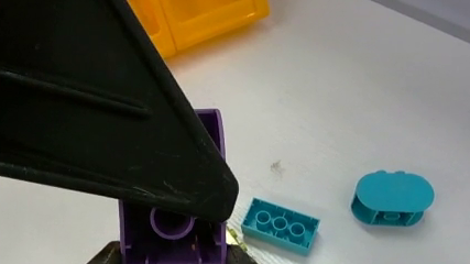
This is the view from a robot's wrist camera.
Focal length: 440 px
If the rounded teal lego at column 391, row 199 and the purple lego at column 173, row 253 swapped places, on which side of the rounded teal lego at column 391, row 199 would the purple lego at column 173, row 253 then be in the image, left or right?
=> Right.
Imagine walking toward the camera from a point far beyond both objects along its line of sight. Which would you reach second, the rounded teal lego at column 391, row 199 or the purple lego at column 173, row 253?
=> The purple lego.
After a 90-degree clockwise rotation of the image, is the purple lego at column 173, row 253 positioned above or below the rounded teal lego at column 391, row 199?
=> Above.
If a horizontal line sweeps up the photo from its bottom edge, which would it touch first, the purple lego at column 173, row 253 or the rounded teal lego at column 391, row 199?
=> The purple lego.
